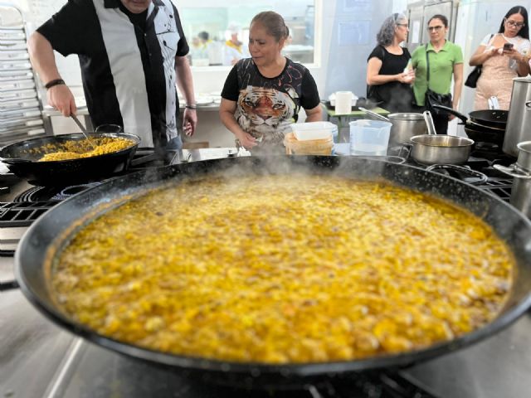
Prompt: I wonder if the metal ladle located at <82, 130> is further away from the camera than the spot at <101, 15>.
A: No
B: Yes
Response: A

Prompt: How far away does the black frying pan located at <481, 118> sit from the point where this was shot?
A: 7.6 m
B: 4.6 m
C: 2.8 m
Response: C

Prompt: From where this photo was taken, how far away is the plastic food container located at <369, 138>?
A: 1.3 m
B: 0.7 m
C: 2.6 m
Response: C

Prompt: Estimate the camera's range to the large metal pot located at <401, 126>.
A: 2.8 m
B: 1.6 m
Response: A

Prompt: Quick one: the spot at <125, 183> nearer the lens than the clear plastic container located at <313, 130>?
A: Yes
B: No
Response: A

